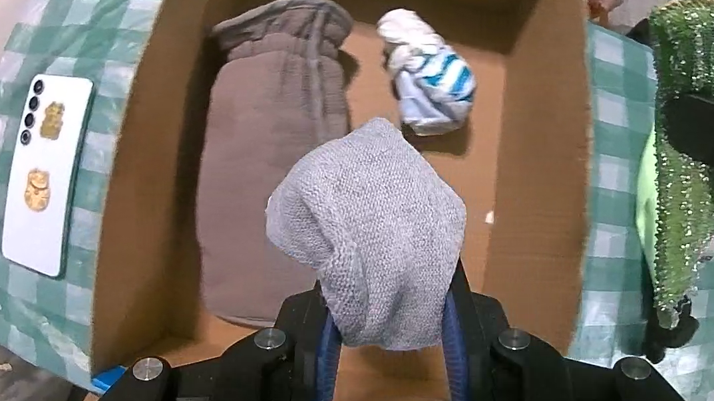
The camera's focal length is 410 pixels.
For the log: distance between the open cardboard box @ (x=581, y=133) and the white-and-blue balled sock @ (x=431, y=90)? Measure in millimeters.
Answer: Approx. 100 mm.
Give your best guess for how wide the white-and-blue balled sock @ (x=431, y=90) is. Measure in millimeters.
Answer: Approx. 52 mm.
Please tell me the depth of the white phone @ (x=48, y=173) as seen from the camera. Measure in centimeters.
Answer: Approx. 24.1 cm.
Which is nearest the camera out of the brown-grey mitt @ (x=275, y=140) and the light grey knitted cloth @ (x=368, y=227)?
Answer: The light grey knitted cloth.
